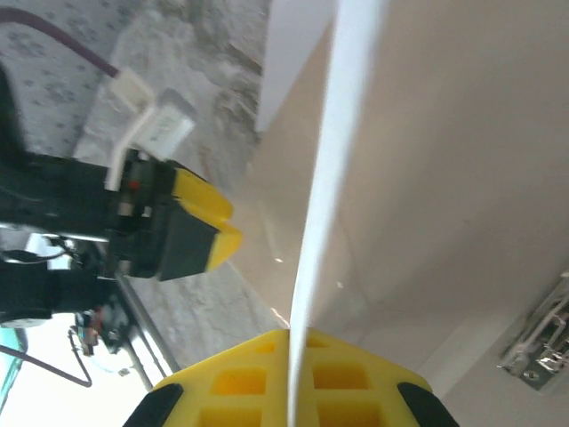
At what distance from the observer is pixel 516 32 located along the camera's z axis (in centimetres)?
22.6

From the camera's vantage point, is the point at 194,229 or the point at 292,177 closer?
the point at 194,229

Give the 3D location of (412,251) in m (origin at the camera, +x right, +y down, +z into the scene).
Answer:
(0.093, 0.027, 0.252)

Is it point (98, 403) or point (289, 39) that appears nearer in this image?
point (289, 39)

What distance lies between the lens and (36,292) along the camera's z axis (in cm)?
41.7

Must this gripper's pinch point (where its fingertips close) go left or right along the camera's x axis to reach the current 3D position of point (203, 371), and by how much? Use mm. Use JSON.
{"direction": "left", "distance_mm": 17}

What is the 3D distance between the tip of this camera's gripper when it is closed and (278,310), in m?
0.231

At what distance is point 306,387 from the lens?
0.064 meters

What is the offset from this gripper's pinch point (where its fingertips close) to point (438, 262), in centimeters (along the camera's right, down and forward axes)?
(10.5, -0.1, 14.7)

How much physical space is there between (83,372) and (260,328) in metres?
0.363

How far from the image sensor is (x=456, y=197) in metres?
0.238

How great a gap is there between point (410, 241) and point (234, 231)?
133 millimetres

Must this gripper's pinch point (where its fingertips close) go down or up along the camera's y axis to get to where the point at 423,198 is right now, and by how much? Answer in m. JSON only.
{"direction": "up", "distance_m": 0.046}

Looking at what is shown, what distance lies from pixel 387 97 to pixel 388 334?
0.184 m

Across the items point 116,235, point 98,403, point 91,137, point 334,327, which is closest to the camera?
point 116,235

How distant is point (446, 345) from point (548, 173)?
4.99 inches

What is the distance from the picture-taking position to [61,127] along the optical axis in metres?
0.647

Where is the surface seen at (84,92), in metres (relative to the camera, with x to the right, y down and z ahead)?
(-0.373, -0.226, 0.639)

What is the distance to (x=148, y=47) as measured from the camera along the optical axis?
50.6 centimetres

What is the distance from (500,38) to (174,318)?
0.407 meters

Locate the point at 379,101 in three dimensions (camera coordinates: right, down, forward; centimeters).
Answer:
(7.5, -9.0, 27.9)

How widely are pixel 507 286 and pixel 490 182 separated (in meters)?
0.067

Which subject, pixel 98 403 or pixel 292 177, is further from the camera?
pixel 98 403

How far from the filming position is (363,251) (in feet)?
0.901

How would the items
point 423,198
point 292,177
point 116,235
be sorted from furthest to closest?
point 292,177
point 423,198
point 116,235

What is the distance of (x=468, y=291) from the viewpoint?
228mm

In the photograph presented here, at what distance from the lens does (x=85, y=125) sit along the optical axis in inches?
23.90
